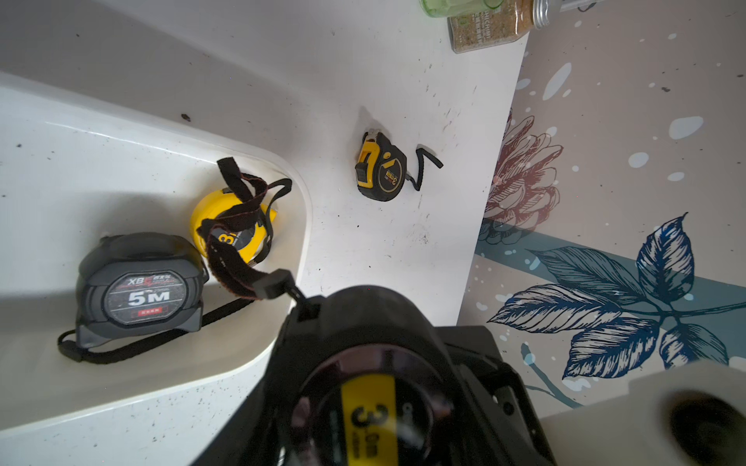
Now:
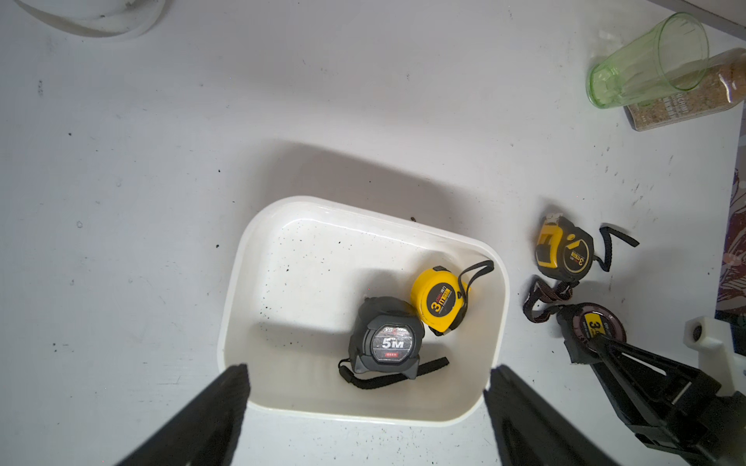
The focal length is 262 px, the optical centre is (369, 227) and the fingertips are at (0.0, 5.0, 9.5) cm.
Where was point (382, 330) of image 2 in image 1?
[123, 283]
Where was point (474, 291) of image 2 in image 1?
[280, 216]
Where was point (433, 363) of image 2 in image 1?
[228, 306]
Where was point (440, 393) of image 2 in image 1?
[240, 335]
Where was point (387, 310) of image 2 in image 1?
[130, 254]
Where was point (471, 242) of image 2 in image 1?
[264, 155]
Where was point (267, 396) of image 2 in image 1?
out of view
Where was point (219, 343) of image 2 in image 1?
out of view
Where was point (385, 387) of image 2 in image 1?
[152, 350]
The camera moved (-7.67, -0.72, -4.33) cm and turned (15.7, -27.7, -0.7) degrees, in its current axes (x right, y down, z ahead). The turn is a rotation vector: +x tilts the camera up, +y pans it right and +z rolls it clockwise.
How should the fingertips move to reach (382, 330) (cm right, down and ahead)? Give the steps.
In image 1: (123, 283)
Lens distortion: small
With the camera's turn undone = (123, 283) rotated by (-15.7, 27.7, 0.7) degrees = (286, 338)
Parallax in x = 286 - 382 = -96 px
Pixels from centre = 286 - 369 = -83 px
Depth = (focal length * move right - pixels from centre * move ahead) / parallax = (262 * (-7.67) - (-83) * (-4.33)) / (-96) = (-2009.54 - 359.39) / (-96) = -2368.93 / (-96) = 24.7 cm
Right of the camera: about 1.3 cm
Down from the camera: about 9.1 cm
From the fingertips = (right, down, depth) - fingertips = (1.3, 9.1, 24.7) - (0.0, 5.0, 9.5) = (1.3, 4.1, 15.2) cm
Between the fingers? no
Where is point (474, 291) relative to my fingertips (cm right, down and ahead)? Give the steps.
In image 1: (280, 216)
Lens distortion: small
With the camera's turn undone = (280, 216) rotated by (-15.7, 27.7, 0.7) degrees = (410, 289)
Parallax in x = 410 - 474 = -64 px
Pixels from centre = 410 - 369 = 41 px
Depth = (focal length * move right - pixels from centre * move ahead) / parallax = (262 * (-7.67) - 41 * (-4.33)) / (-64) = (-2009.54 - (-177.53)) / (-64) = -1832.01 / (-64) = 28.6 cm
Right of the camera: about 11.6 cm
Down from the camera: about 6.5 cm
From the fingertips = (right, down, depth) - fingertips = (11.6, 6.5, 28.6) - (0.0, 5.0, 9.5) = (11.6, 1.5, 19.1) cm
Between the fingers? no
